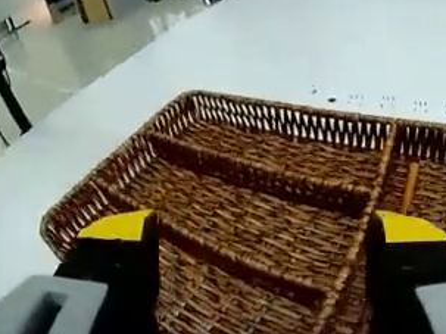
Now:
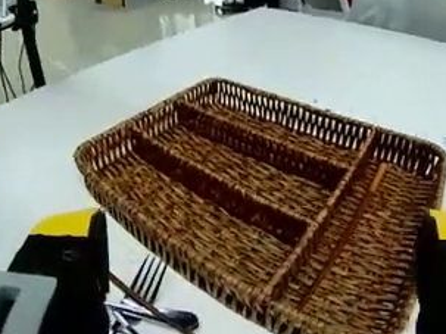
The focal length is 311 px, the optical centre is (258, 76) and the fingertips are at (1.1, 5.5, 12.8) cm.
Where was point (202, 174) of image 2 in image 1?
[181, 235]
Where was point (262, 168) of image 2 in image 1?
[261, 201]
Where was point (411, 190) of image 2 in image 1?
out of view
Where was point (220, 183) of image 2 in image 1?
[204, 247]
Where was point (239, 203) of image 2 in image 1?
[234, 266]
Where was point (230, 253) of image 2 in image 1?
[235, 328]
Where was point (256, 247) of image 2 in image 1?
[267, 317]
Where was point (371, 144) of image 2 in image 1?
[394, 143]
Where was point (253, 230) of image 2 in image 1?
[260, 293]
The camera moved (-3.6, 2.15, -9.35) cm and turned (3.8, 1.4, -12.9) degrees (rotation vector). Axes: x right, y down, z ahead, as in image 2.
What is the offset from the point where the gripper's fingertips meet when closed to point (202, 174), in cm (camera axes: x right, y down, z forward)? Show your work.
Match in image 1: (181, 235)
Lens distortion: too large to triangulate
Depth by eye ~ 29.5 cm
Right of the camera ~ -5.6 cm
Down from the camera ~ 9.8 cm
Offset = (right, down, depth) - fingertips = (-5.6, 9.8, 29.5) - (1.1, 5.5, 12.8) = (-6.7, 4.3, 16.7) cm
If I closed now, would that point be between the fingertips? no
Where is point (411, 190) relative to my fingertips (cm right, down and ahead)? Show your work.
Match in image 1: out of view, so can't triangulate
Depth by eye ~ 31.1 cm
Right of the camera ~ 17.6 cm
Down from the camera ~ 13.2 cm
Offset = (right, down, depth) - fingertips = (17.6, 13.2, 31.1) - (1.1, 5.5, 12.8) = (16.5, 7.7, 18.3) cm
If I closed now, would that point be between the fingertips? no
